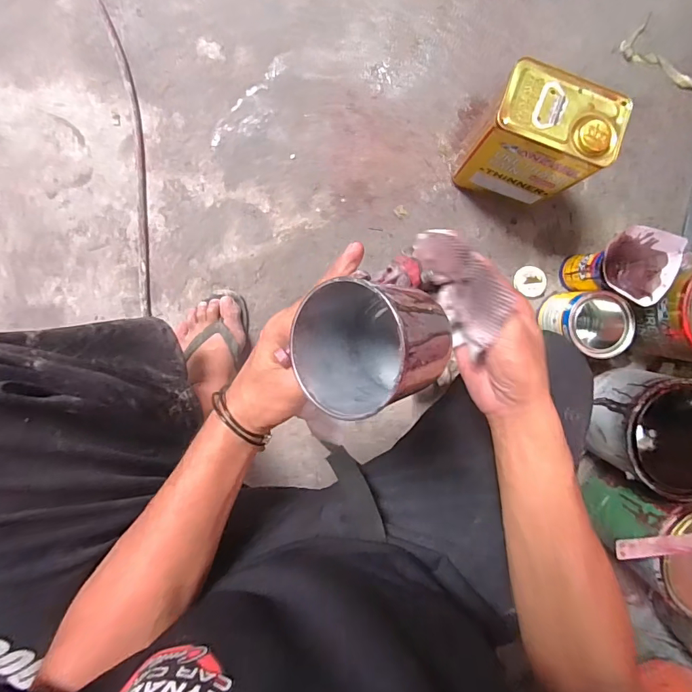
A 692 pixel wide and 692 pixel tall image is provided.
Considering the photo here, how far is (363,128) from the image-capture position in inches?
28.39

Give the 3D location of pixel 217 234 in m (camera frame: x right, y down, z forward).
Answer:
(-0.226, -0.210, 0.754)

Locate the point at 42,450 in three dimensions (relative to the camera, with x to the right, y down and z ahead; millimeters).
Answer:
(-210, 67, 328)

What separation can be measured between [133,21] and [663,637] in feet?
4.562

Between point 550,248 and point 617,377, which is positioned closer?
point 617,377

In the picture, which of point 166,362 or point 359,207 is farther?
point 359,207

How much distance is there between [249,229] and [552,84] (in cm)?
52.9

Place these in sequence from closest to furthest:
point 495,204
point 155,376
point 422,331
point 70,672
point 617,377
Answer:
point 422,331, point 70,672, point 155,376, point 617,377, point 495,204

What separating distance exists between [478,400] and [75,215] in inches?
29.40

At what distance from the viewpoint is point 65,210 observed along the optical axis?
74.5 centimetres

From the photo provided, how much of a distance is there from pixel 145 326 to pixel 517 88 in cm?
57.6

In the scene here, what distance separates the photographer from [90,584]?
34.7cm

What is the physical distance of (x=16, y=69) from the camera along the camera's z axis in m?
0.704

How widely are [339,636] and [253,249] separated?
609 mm

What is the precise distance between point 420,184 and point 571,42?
38.8 centimetres

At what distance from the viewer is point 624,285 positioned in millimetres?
628

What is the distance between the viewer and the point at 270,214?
2.458ft

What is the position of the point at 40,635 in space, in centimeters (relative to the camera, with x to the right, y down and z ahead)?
(-21.2, 19.7, 35.1)

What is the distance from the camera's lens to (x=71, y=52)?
69.3 cm

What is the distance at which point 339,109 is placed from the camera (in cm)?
71.8

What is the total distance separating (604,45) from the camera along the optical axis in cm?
67.4

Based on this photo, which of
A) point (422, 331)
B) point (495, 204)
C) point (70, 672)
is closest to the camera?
point (422, 331)
